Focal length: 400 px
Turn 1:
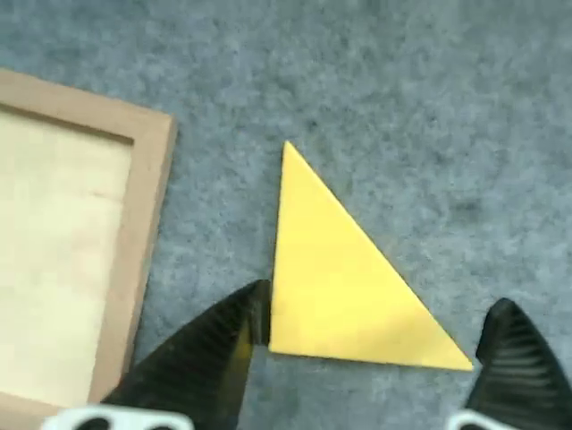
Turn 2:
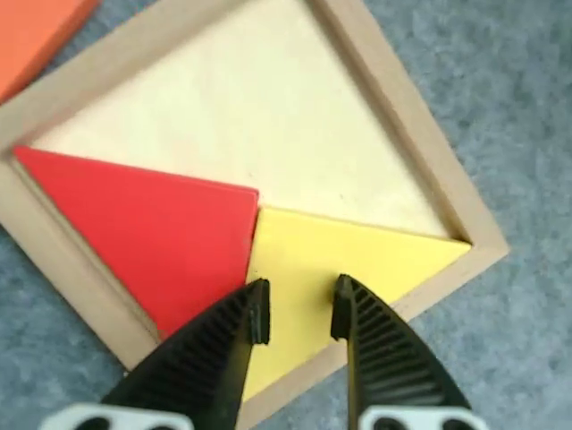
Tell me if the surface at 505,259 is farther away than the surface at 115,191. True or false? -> true
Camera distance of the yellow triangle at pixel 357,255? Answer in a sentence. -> The yellow triangle at pixel 357,255 has a depth from the camera of 124mm.
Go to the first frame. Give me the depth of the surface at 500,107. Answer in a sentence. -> From the lens, the surface at 500,107 is about 127mm away.
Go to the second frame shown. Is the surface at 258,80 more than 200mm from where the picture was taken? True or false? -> false
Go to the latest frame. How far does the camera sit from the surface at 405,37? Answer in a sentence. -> The camera's distance to the surface at 405,37 comes out to 127mm.
